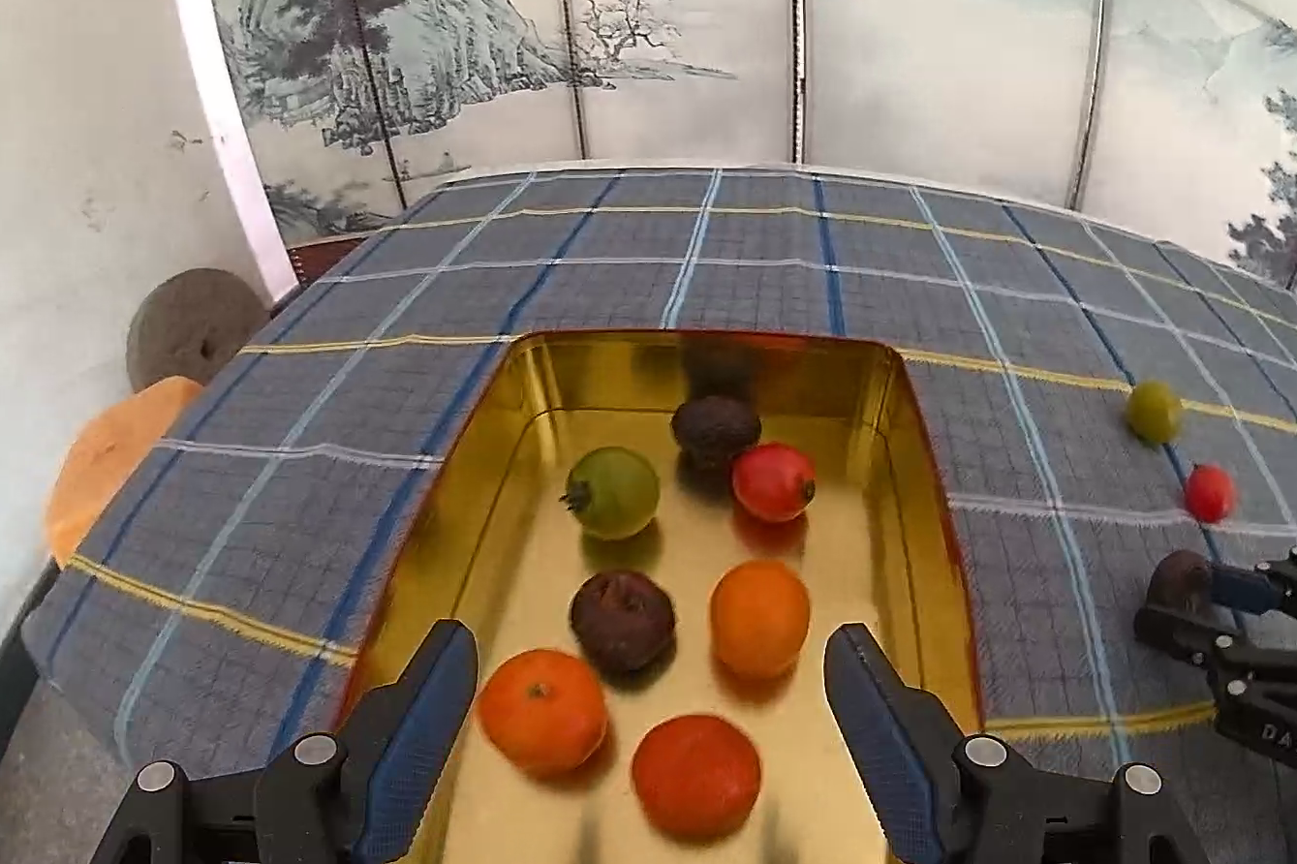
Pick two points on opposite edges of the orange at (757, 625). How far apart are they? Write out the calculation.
Physical size ≈ 3.2 cm
Endpoints: (709, 625), (809, 625)
Apparent size = 809 − 709 = 100 px
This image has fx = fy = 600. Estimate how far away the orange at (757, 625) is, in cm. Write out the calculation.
Depth = focal length × physical size / apparent size = 600 × 3.2 / 100 = 19.2 cm
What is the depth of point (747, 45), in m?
0.76
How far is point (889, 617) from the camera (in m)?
0.20
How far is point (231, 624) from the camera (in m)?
0.22
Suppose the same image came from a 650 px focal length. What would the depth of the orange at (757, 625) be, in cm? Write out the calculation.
Depth = focal length × physical size / apparent size = 650 × 3.2 / 100 = 20.8 cm
